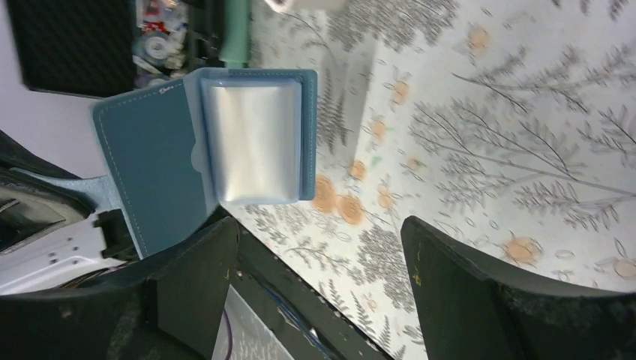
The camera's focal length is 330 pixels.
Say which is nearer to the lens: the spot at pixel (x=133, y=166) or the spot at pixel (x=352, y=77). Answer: That would be the spot at pixel (x=133, y=166).
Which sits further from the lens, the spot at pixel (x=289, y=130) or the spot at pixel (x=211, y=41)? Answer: The spot at pixel (x=211, y=41), I'd say.
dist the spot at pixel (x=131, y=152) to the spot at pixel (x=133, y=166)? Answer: It comes to 0.3 inches.
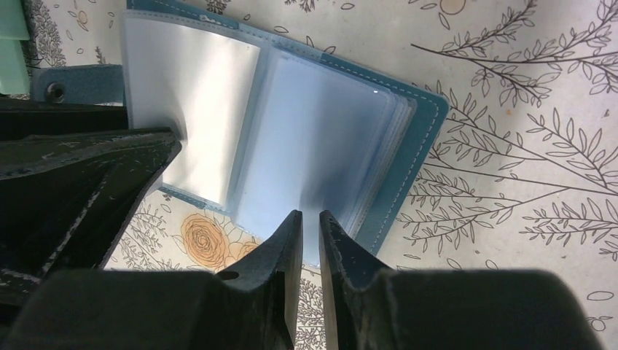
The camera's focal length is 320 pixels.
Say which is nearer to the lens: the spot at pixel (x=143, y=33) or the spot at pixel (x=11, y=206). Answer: That would be the spot at pixel (x=11, y=206).
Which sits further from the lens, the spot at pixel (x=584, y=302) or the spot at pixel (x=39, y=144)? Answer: The spot at pixel (x=584, y=302), I'd say.
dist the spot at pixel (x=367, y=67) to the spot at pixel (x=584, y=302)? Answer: It comes to 5.3 inches.
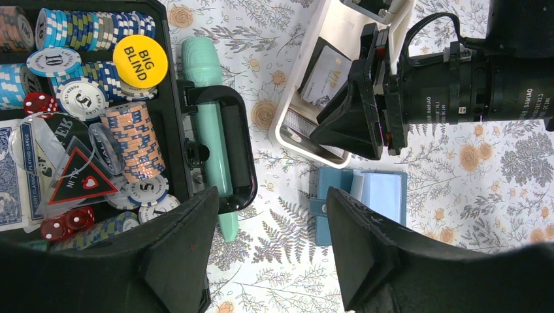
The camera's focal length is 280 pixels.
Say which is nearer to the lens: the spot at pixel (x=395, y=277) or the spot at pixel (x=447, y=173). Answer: That would be the spot at pixel (x=395, y=277).
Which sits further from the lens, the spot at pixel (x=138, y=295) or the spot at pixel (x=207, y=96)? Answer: The spot at pixel (x=207, y=96), I'd say.
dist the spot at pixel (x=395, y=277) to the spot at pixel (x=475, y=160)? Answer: It comes to 20.7 inches.
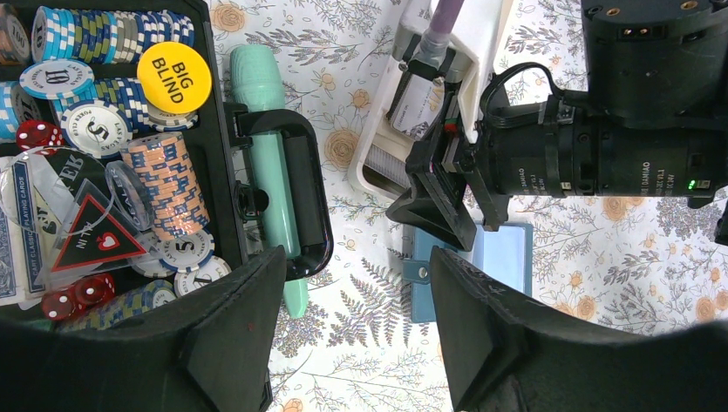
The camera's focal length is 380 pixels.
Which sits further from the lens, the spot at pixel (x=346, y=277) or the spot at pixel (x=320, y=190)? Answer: The spot at pixel (x=346, y=277), I'd say.
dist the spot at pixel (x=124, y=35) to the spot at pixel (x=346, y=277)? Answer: It comes to 10.4 inches.
